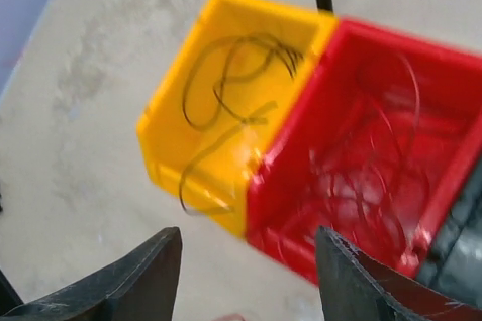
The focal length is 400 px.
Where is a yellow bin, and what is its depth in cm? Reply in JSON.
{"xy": [217, 109], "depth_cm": 39.1}
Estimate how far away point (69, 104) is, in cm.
49.9
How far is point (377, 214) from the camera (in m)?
0.310
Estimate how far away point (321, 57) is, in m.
0.279
